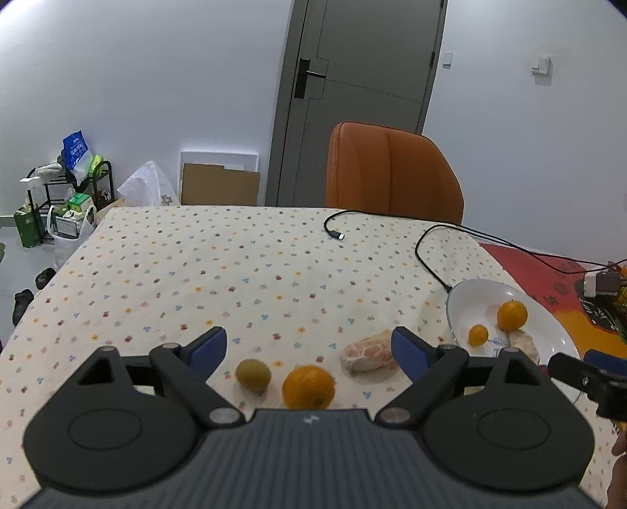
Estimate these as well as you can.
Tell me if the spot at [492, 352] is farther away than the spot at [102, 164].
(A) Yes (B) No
B
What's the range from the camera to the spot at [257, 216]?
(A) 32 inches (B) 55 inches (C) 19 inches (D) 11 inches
C
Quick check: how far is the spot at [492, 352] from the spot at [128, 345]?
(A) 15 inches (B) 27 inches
A
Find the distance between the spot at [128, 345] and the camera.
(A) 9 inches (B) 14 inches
A
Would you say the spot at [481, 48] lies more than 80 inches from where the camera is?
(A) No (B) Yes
A
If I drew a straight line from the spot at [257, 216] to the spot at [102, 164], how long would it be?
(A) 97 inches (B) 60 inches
B
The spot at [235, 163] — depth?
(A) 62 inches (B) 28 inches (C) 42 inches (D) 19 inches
A
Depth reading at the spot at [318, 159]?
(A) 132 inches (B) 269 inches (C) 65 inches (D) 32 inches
C
